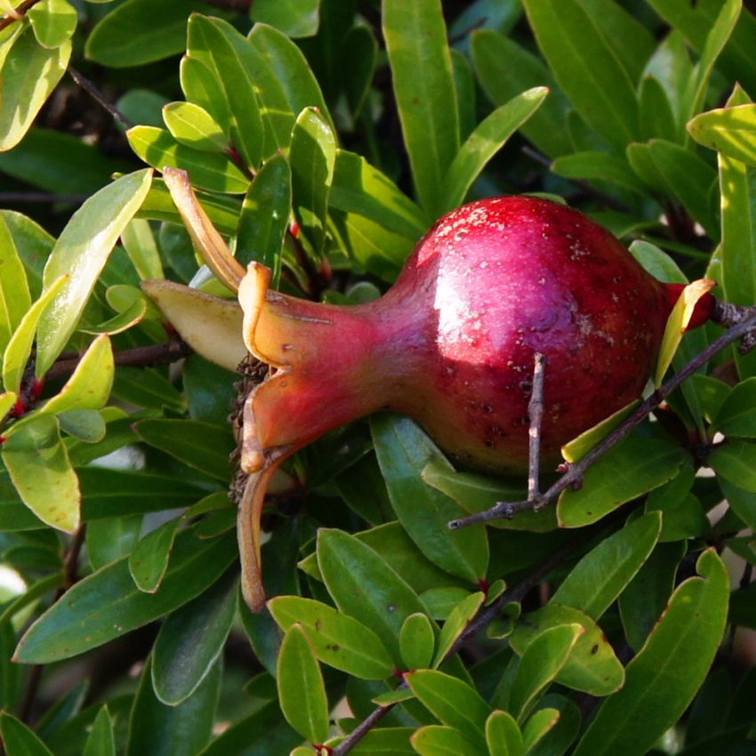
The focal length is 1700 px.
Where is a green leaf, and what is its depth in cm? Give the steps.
Location: (123, 601)
Edge pixels: (16, 653), (233, 546)
Size in pixels = sqrt((233 - 16)^2 + (653 - 546)^2) = 242 px
Actual size ≈ 4.7 cm
Depth = focal length * actual size / size in pixels = 1700 * 4.7 / 242 = 33.0 cm
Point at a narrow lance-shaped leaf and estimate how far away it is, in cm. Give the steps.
Location: (85, 260)
Edge pixels: (37, 375), (137, 171)
Size in pixels = sqrt((137 - 37)^2 + (375 - 171)^2) = 227 px
Actual size ≈ 4.0 cm
Depth = focal length * actual size / size in pixels = 1700 * 4.0 / 227 = 30.0 cm
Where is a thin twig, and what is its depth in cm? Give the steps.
Location: (534, 430)
Edge pixels: (533, 507), (538, 352)
Size in pixels = sqrt((538 - 533)^2 + (507 - 352)^2) = 155 px
Actual size ≈ 2.6 cm
Depth = focal length * actual size / size in pixels = 1700 * 2.6 / 155 = 28.5 cm
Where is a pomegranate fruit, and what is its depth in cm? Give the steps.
Location: (455, 344)
Edge pixels: (246, 411), (709, 295)
Size in pixels = sqrt((709 - 246)^2 + (411 - 295)^2) = 477 px
Actual size ≈ 8.4 cm
Depth = focal length * actual size / size in pixels = 1700 * 8.4 / 477 = 29.9 cm
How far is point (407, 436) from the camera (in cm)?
31.7
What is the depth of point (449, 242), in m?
0.305
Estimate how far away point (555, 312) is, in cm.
29.2
